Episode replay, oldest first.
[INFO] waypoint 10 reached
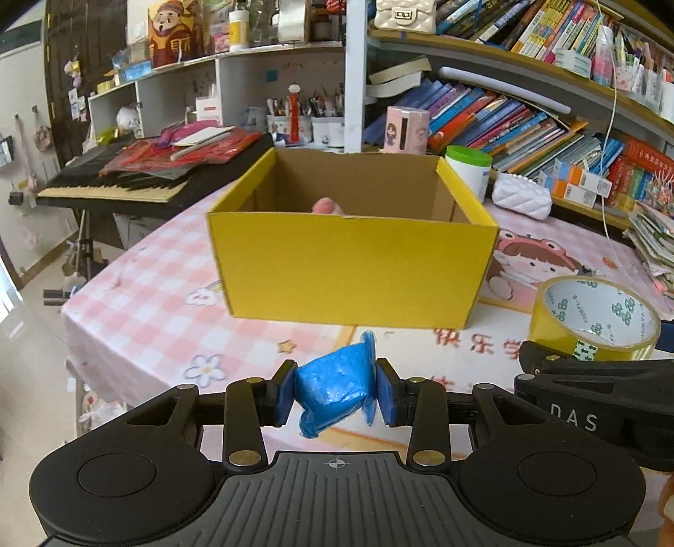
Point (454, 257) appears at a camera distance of ten inches.
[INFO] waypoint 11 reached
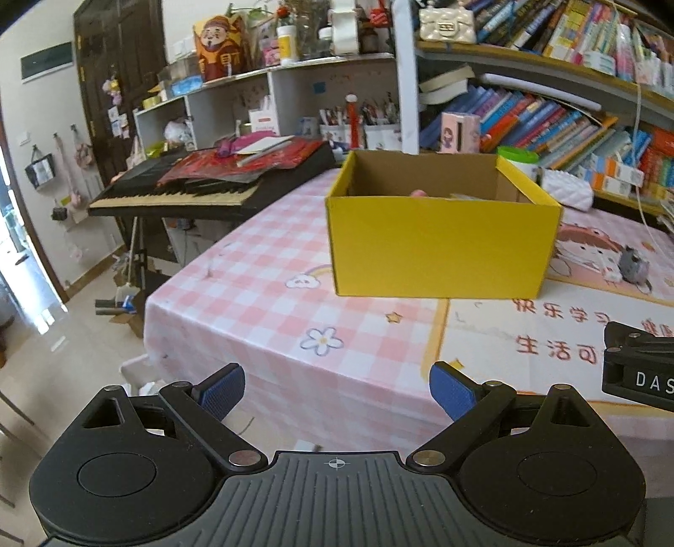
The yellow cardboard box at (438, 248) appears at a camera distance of twelve inches.
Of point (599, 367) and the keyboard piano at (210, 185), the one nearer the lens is point (599, 367).
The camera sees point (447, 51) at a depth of twenty-two inches.
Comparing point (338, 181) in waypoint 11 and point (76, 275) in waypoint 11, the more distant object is point (76, 275) in waypoint 11.
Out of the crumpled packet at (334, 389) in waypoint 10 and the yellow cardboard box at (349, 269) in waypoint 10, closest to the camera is the crumpled packet.
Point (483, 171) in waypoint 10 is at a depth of twenty inches.
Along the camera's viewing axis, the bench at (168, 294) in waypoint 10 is thirteen inches out.
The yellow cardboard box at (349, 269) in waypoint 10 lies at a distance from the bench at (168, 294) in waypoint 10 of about nine inches.
